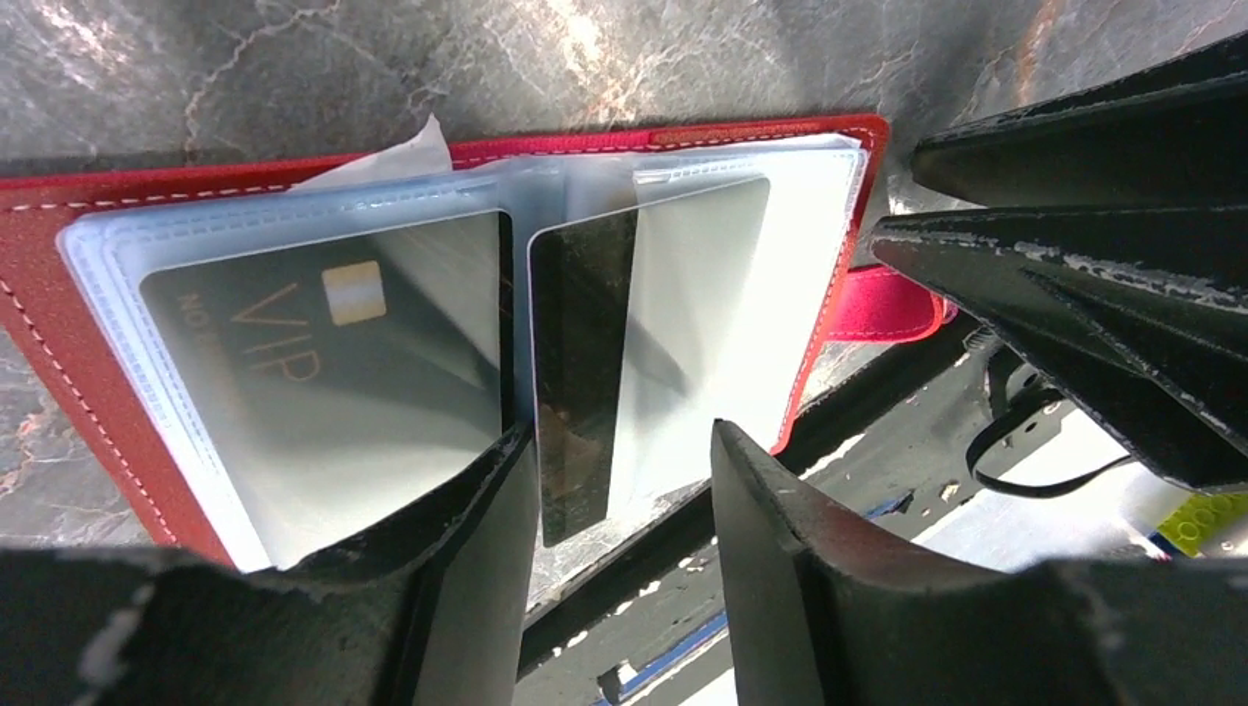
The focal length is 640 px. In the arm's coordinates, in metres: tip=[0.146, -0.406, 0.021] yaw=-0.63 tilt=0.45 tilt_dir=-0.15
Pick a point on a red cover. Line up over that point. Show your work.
Red cover: at (49, 322)
Going straight down, the gripper lands at: (617, 421)
Offset right in the image ≈ -0.091 m
Offset up in the image ≈ 0.051 m
Image right, in the arm's axes = (cos(yaw), sin(yaw)) = (cos(-0.63), sin(-0.63)) = (0.808, -0.589)
Image up, in the arm's axes = (-sin(yaw), cos(yaw)) = (0.589, 0.808)
Move = offset right × image right + offset up × image up = -0.091 × (0.808, -0.589) + 0.051 × (0.589, 0.808) = (-0.043, 0.095) m
New position = tip + move = (0.146, -0.406) + (-0.043, 0.095) = (0.103, -0.311) m
Distance to move = √((-0.043)² + 0.095²) = 0.104 m
Lined up before the move (within 0.02 m)? 0.104 ≥ 0.02, so no
